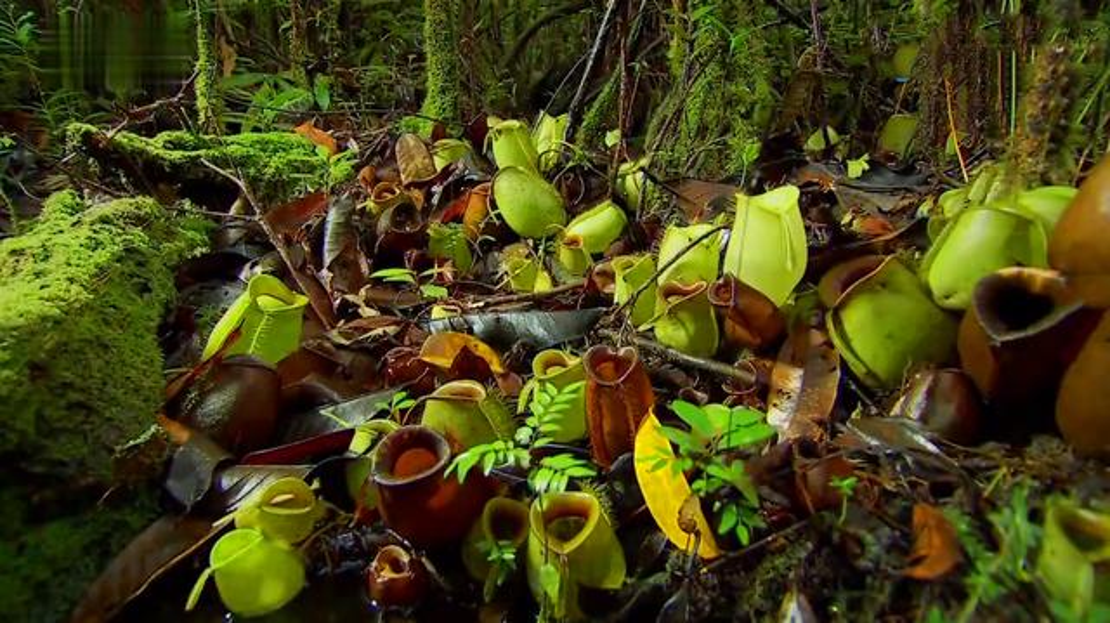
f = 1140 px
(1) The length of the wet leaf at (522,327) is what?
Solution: 14.0 centimeters
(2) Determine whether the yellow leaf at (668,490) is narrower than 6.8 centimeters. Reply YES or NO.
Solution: YES
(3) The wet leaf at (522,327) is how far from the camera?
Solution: 91.4 centimeters
